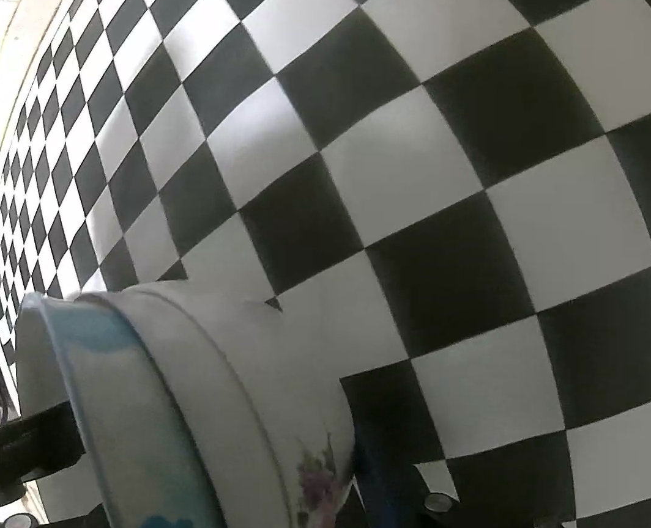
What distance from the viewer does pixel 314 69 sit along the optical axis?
121 millimetres

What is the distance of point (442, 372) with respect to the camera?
0.111 m

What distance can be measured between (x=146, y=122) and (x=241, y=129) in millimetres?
69

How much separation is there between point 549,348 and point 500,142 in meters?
0.059

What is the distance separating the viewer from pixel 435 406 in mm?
112

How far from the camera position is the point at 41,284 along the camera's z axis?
0.288 m

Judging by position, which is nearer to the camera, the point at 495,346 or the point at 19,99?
the point at 495,346

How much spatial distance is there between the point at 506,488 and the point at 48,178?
363 millimetres

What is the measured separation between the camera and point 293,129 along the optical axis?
5.05 inches

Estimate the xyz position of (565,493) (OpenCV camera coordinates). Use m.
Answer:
(0.083, 0.069, 0.088)

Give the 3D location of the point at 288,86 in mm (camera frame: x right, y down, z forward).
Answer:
(-12, -66, 127)

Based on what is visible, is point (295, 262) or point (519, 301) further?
point (295, 262)

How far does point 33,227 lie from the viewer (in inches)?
11.21

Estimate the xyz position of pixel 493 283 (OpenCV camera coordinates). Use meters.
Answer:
(0.048, 0.004, 0.101)

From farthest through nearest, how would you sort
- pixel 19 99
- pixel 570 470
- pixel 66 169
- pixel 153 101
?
pixel 19 99
pixel 66 169
pixel 153 101
pixel 570 470

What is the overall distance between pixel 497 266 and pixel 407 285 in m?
0.029

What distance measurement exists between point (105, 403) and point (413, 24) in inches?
5.20

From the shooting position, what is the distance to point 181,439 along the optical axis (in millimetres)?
63

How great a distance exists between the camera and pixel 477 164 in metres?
0.100

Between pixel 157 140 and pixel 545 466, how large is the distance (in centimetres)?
21.1

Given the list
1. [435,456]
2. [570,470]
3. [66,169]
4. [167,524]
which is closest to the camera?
[167,524]

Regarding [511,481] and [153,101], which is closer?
[511,481]

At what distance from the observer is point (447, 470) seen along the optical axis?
111 millimetres
